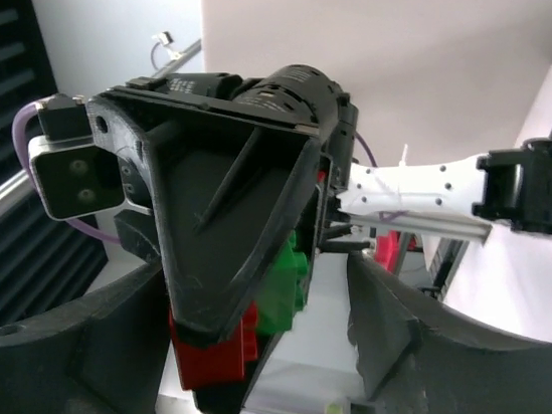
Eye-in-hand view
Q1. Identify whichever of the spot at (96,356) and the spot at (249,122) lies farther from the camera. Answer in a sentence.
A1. Of the spot at (96,356) and the spot at (249,122), the more remote from the camera is the spot at (249,122).

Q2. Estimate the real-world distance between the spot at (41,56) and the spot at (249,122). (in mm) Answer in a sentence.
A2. The Euclidean distance from the spot at (41,56) to the spot at (249,122) measures 3591 millimetres.

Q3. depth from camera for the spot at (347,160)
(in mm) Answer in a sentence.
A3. The z-distance from the camera to the spot at (347,160) is 312 millimetres.

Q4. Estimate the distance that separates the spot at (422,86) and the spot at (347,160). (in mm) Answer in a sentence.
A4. The straight-line distance between the spot at (422,86) and the spot at (347,160) is 396 millimetres.

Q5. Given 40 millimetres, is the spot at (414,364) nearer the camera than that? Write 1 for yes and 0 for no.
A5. 0

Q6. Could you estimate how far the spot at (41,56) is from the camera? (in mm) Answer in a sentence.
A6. The spot at (41,56) lies at roughly 3041 millimetres from the camera.

